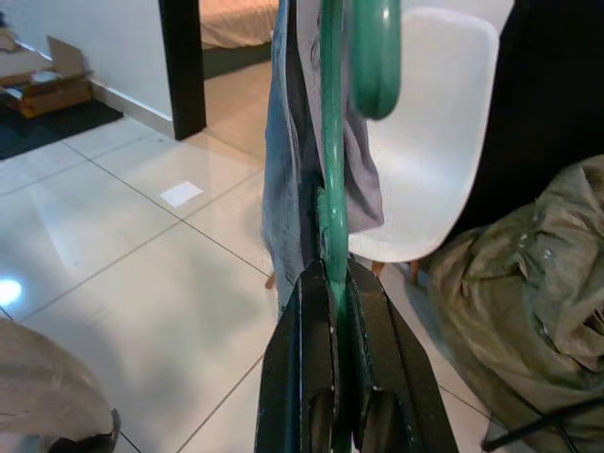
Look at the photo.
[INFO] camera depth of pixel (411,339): 74 mm.
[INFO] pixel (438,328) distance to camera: 1105 mm.
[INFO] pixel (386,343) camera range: 72 mm.
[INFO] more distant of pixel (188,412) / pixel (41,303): Pixel (41,303).
